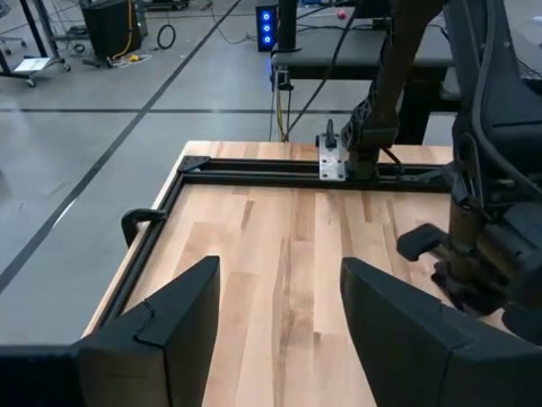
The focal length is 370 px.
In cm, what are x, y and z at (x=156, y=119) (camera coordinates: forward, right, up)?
(289.3, -92.6, 67.8)

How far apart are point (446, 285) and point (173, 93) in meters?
3.25

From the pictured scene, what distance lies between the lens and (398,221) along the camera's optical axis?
0.66 metres

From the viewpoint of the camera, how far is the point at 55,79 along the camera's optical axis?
3.65 m

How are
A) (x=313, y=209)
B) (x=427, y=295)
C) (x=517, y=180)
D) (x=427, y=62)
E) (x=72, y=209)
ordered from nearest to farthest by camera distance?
(x=427, y=295), (x=517, y=180), (x=313, y=209), (x=427, y=62), (x=72, y=209)

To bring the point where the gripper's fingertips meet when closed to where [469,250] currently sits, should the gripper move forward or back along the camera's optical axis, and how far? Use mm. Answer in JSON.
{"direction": "forward", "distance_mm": 278}

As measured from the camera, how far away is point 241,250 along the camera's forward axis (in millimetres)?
606

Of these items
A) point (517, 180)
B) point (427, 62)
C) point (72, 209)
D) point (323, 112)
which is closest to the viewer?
point (517, 180)

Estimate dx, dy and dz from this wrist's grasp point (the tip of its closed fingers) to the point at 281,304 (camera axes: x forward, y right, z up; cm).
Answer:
(41.3, 1.2, -12.4)

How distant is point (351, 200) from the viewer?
27.73 inches

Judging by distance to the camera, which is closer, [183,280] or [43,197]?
[183,280]

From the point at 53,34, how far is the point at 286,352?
498.7 centimetres

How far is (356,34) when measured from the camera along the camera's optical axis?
3.459 feet

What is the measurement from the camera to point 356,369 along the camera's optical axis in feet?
1.47

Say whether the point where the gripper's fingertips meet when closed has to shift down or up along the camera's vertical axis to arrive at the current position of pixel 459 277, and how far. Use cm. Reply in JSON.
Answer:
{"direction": "down", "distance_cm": 6.4}

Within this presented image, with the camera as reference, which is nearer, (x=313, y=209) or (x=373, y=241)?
(x=373, y=241)

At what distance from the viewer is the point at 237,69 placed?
3.73 m

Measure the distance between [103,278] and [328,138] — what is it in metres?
1.30

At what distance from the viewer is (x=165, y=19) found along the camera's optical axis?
17.378 feet

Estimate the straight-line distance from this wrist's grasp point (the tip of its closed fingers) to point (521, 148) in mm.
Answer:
313

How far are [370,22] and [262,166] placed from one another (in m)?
0.67

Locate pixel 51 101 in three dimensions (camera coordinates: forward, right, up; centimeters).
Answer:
(322.6, -202.4, 94.2)

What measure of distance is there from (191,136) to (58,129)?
44.55 inches

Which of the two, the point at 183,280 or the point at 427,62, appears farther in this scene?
the point at 427,62

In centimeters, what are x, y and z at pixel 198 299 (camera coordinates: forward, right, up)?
(7.7, -1.6, -2.0)

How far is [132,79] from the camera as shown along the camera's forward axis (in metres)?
3.60

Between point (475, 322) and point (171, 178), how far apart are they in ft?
2.38
